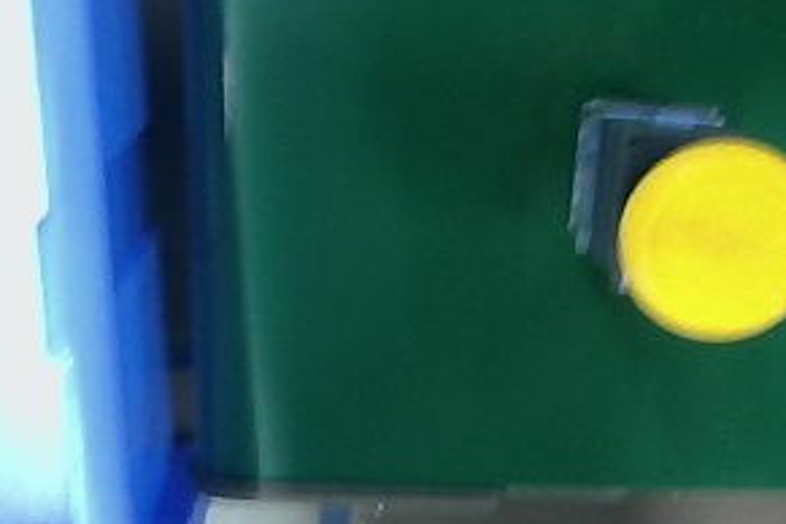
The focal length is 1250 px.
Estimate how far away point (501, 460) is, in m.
0.309
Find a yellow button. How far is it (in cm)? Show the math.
Pixel: (725, 228)
Endpoints: (722, 139), (722, 341)
Apparent size = 341 - 139 = 202 px
True size ≈ 4.1 cm
Depth = focal length × true size / apparent size = 1250 × 4.1 / 202 = 25.4 cm
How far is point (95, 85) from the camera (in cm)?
23.5
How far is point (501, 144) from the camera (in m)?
0.305
